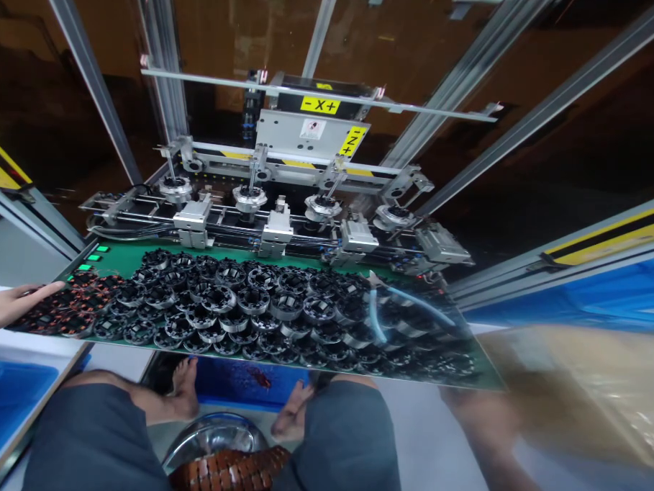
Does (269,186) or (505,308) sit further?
(505,308)

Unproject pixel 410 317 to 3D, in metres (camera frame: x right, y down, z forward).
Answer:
(0.120, 0.147, 0.409)

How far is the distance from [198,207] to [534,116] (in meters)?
0.852

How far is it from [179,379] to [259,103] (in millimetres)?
1154

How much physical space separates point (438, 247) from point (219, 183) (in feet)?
3.239

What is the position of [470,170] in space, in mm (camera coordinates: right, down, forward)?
(403, -301, 846)

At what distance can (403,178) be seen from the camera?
0.634 metres

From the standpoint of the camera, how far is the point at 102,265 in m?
0.376

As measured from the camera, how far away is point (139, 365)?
0.712 metres

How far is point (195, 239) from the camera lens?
44.2cm

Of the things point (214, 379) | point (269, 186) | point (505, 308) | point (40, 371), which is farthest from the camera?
point (214, 379)

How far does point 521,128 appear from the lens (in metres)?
0.734

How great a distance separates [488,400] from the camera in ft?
1.894

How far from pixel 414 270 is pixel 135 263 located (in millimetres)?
645

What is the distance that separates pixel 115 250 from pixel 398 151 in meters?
1.239

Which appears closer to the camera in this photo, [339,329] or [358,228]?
[339,329]

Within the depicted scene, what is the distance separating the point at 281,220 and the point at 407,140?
95.2cm

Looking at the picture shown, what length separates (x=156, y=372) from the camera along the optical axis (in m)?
0.775

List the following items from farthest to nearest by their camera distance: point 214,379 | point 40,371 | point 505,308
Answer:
point 214,379 → point 505,308 → point 40,371

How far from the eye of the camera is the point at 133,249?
42.9 centimetres

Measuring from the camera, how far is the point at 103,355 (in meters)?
0.687

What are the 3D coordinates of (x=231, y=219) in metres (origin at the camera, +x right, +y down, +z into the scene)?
(-0.273, -0.104, 0.596)

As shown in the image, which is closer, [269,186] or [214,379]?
[269,186]
